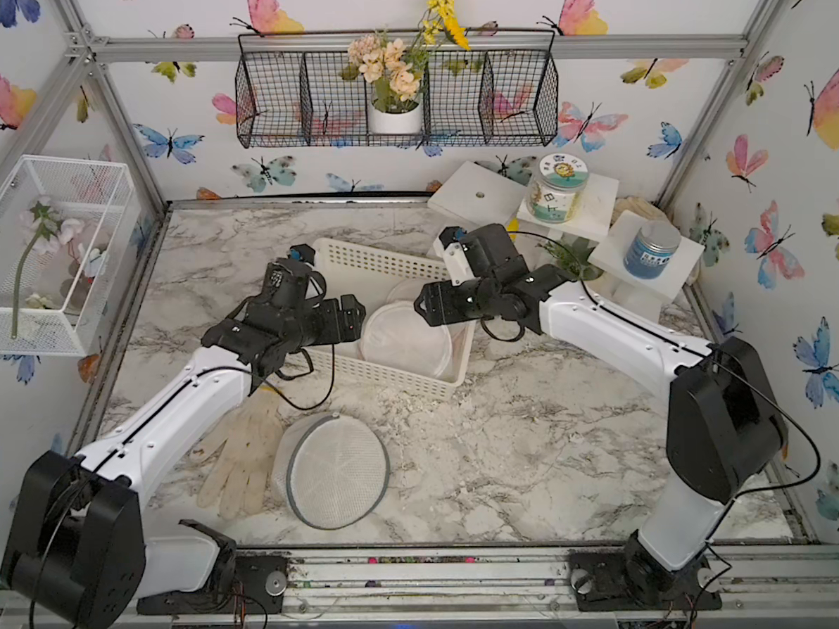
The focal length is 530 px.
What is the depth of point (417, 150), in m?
1.197
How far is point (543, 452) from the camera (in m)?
0.879
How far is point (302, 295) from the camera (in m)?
0.675
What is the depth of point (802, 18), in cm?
86.7
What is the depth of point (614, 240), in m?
0.965
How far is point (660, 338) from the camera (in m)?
0.528
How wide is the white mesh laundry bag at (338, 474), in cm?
15.8
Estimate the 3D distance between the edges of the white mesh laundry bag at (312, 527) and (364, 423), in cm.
16.2
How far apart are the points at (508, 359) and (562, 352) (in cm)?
10.4
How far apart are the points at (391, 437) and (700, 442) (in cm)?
52.4
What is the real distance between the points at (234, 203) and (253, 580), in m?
0.806
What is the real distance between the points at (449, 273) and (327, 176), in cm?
40.3
